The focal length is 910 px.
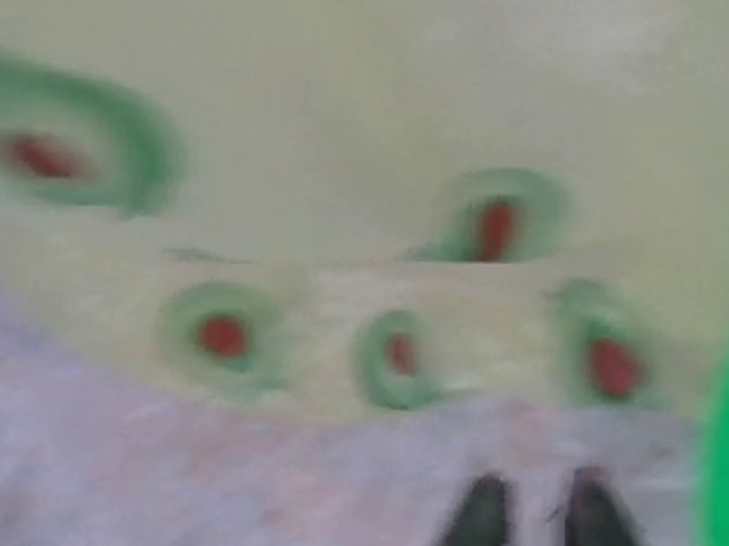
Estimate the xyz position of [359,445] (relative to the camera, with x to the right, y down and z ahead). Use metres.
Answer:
(-0.001, 0.065, 0.355)

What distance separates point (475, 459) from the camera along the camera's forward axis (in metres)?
0.324

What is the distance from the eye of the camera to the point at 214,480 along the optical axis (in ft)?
1.269

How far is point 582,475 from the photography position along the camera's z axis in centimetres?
29.8

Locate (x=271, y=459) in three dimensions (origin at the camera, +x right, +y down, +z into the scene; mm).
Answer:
(-35, 73, 376)

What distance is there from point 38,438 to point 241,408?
0.119 meters

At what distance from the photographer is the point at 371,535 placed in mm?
333

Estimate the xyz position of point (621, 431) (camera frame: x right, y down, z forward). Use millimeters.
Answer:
(86, 53, 298)

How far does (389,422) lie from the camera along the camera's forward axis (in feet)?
1.158

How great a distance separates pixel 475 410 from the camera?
334 mm

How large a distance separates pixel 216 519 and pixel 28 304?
208mm

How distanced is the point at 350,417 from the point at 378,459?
0.078ft

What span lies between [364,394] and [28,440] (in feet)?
0.612

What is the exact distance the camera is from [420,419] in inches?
13.63

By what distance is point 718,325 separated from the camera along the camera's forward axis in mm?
284

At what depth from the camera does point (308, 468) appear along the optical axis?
364 millimetres
